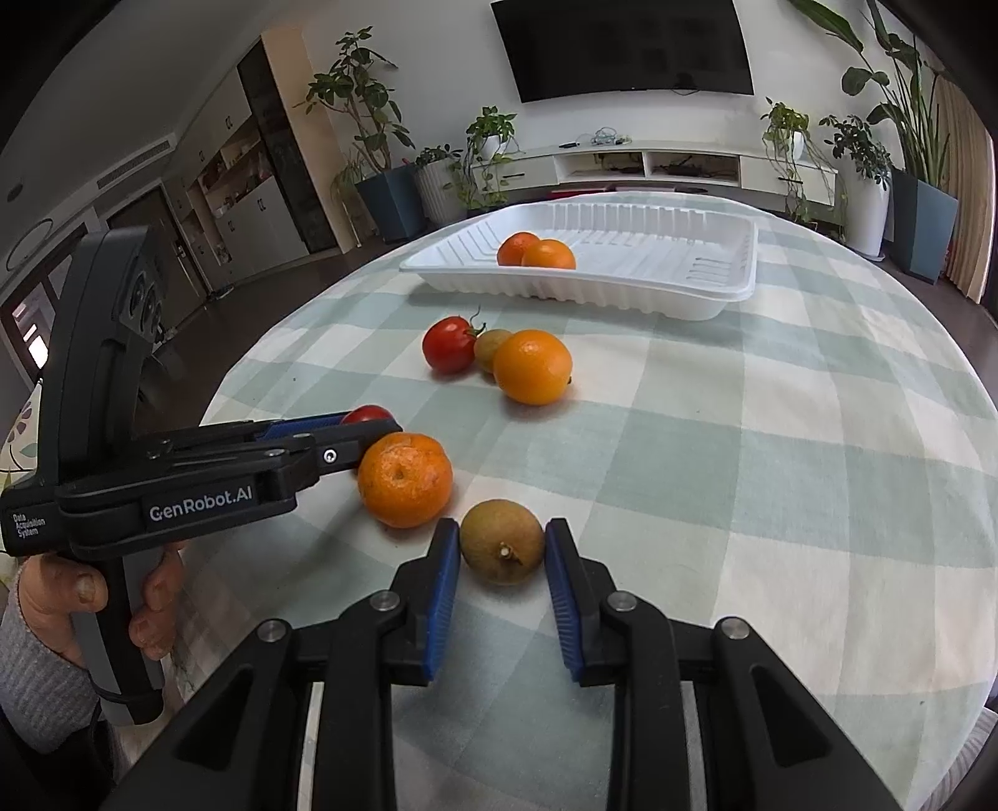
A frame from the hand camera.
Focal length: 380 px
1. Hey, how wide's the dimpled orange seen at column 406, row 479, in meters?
0.037 m
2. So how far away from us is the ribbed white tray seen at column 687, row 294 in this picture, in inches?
6.8 in
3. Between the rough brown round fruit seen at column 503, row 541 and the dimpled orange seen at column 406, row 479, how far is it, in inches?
2.0 in
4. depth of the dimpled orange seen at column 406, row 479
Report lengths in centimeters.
13.8 cm
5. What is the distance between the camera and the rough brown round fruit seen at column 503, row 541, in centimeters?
10.5 cm
